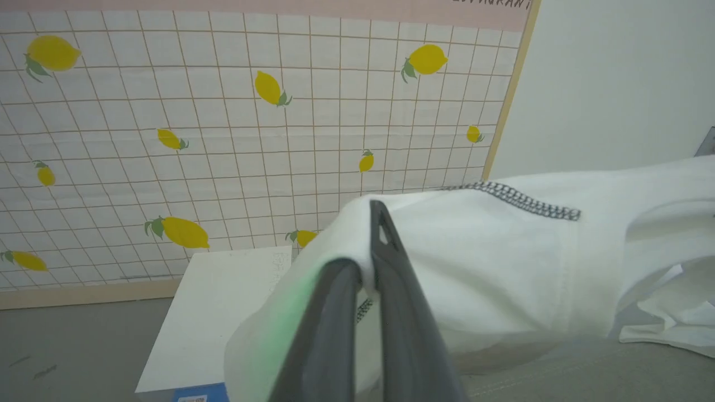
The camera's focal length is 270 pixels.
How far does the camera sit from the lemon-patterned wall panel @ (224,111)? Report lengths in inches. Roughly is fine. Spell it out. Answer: Eighteen inches.
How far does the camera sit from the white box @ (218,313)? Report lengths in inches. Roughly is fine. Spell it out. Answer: Nineteen inches.
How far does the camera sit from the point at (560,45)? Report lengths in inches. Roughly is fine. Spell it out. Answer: Twenty-two inches.
